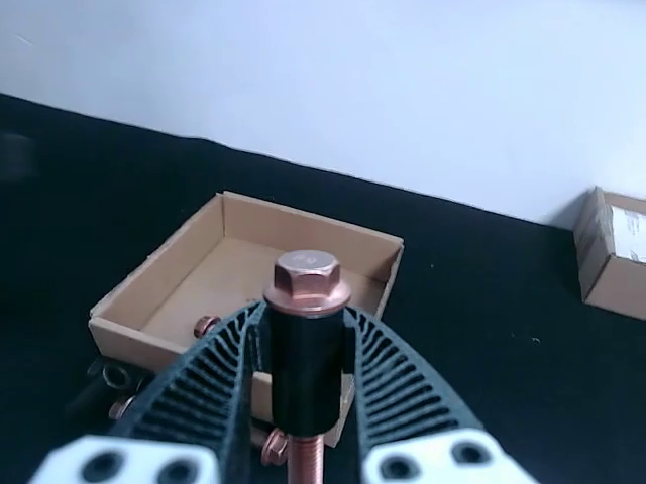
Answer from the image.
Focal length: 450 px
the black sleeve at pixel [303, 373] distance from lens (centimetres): 11.7
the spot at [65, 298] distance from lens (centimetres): 32.3
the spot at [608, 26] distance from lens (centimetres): 38.0
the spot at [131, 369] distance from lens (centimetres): 26.6
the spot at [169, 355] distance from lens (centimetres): 25.1
